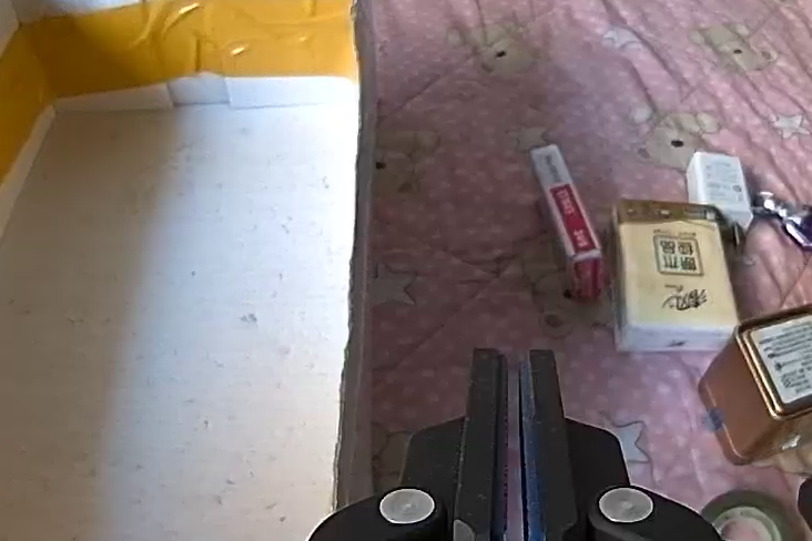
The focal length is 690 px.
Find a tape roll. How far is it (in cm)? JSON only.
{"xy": [752, 517], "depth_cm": 25.0}
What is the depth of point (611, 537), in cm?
7.2
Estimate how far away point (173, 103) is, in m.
0.382
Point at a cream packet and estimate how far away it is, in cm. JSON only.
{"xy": [669, 278], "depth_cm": 30.3}
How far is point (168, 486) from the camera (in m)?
0.240
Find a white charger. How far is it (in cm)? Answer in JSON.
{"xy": [719, 184], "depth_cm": 35.4}
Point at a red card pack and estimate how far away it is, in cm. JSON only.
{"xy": [569, 228], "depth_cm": 30.4}
